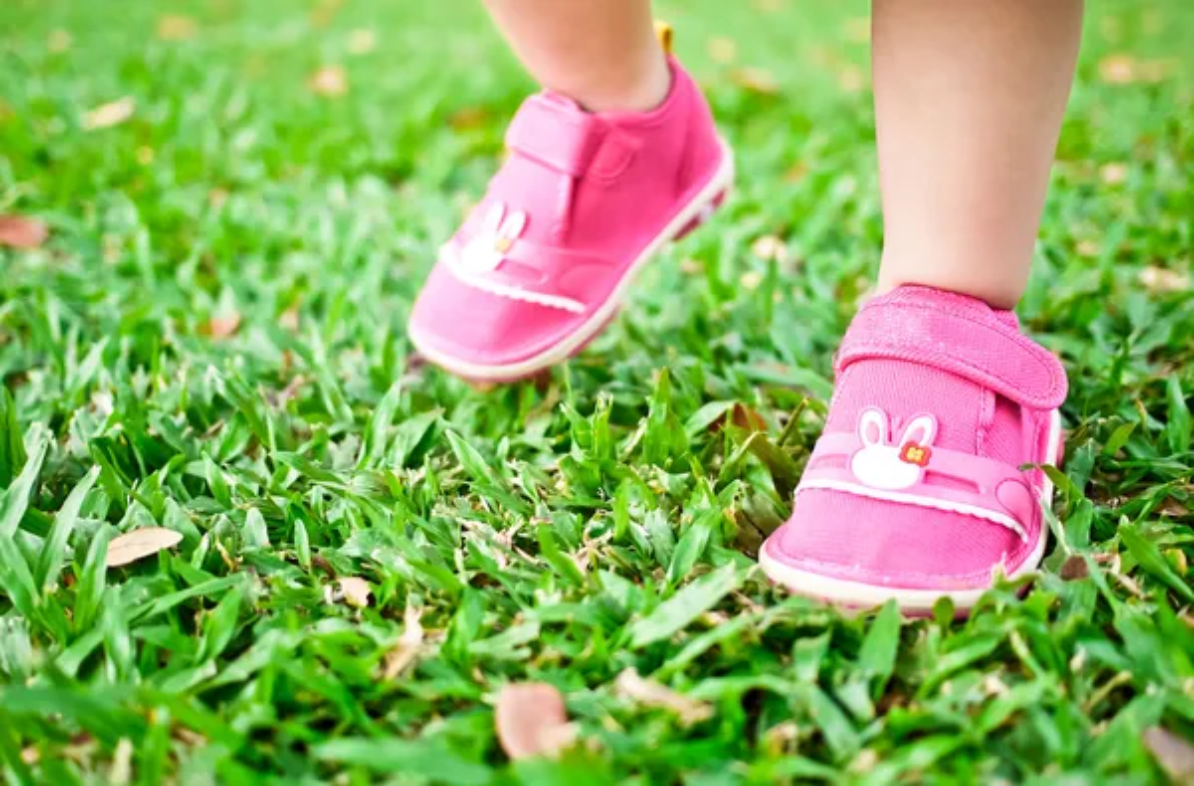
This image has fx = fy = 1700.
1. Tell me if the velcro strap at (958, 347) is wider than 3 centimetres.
no
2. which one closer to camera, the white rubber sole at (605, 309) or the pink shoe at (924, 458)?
the pink shoe
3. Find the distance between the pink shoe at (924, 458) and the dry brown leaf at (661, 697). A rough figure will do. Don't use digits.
nine centimetres
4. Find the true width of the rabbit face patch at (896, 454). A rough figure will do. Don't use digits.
two centimetres
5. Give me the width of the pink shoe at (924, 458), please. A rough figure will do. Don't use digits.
six centimetres
